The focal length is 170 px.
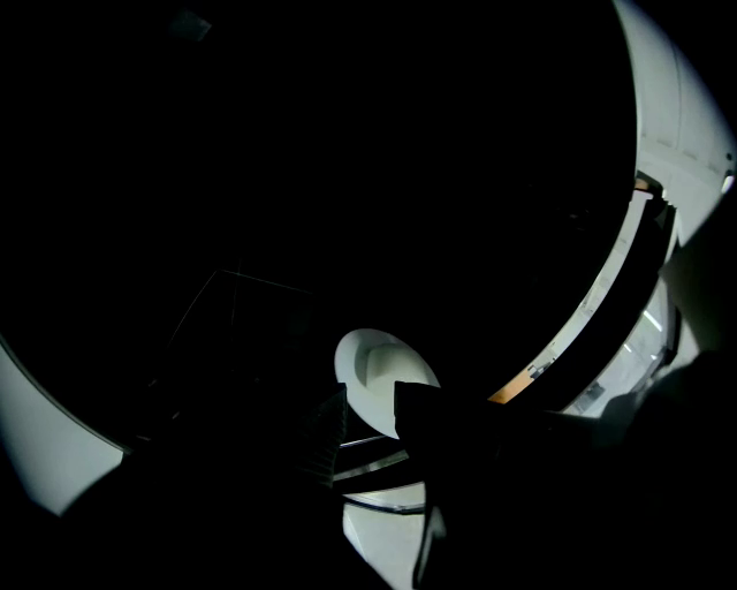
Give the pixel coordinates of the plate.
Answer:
[373,365]

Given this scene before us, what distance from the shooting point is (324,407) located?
7.0 cm

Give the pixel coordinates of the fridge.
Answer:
(344, 174)
